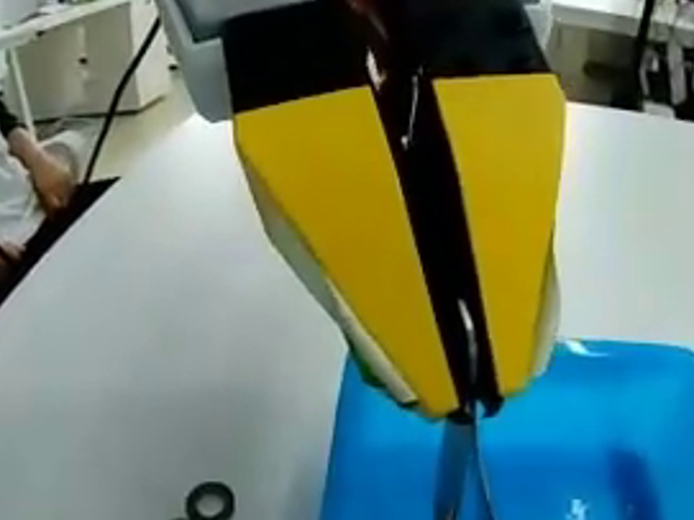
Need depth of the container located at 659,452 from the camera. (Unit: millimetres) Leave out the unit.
163
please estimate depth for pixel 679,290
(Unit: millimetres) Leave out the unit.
270
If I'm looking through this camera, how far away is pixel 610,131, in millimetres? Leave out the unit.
494
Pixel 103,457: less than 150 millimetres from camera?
No.
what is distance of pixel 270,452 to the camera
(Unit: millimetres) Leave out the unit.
200
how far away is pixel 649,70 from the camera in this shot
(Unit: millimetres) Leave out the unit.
1874
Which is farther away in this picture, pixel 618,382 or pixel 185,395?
pixel 185,395
